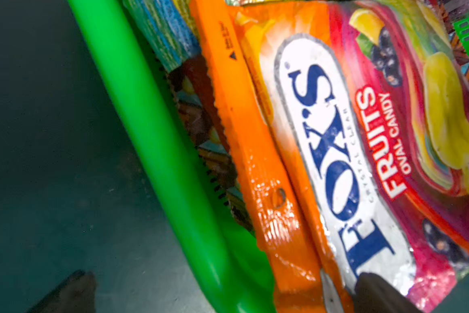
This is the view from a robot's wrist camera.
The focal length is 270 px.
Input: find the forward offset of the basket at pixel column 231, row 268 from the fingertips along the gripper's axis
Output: 0.3 inches
